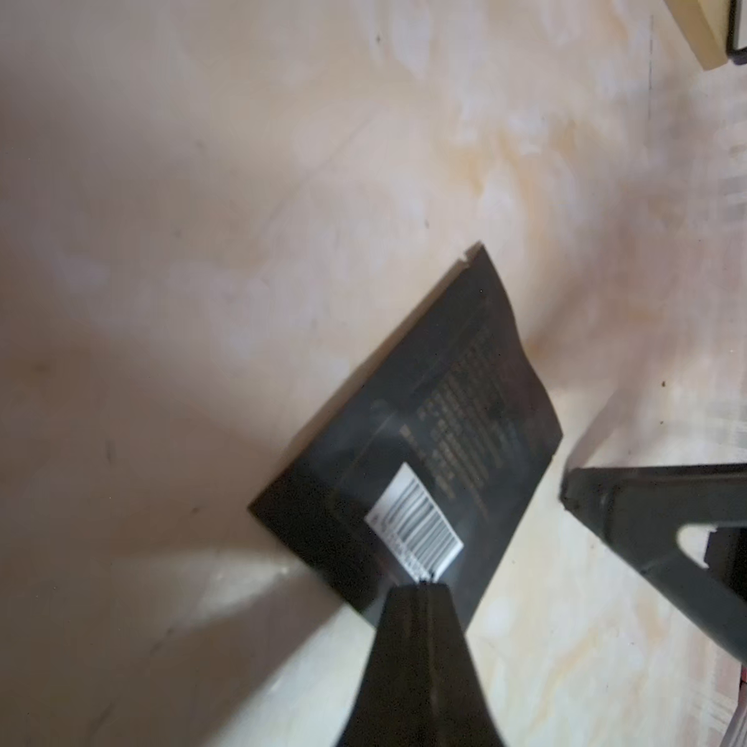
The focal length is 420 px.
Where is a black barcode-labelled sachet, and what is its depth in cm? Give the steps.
Position in the image: (406, 520)
Edge pixels: (388, 547), (437, 506)
Apparent size = sqrt((437 - 388)^2 + (547 - 506)^2) = 64 px
Real size: about 1.7 cm
Depth = focal length * real size / apparent size = 420 * 1.7 / 64 = 11.2 cm
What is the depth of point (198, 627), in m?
0.078
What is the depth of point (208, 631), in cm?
7.9
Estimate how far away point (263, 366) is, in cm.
8.0
